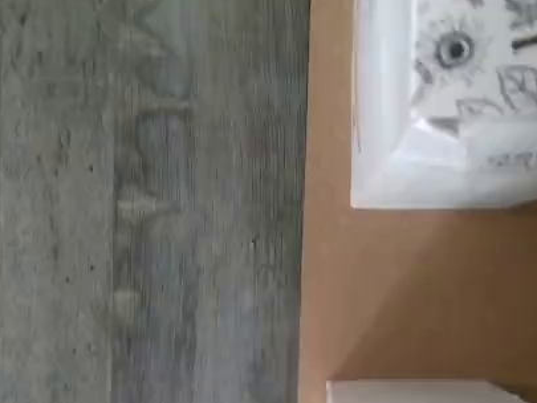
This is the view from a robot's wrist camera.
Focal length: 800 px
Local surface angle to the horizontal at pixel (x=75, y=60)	0 deg
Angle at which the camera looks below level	85 deg
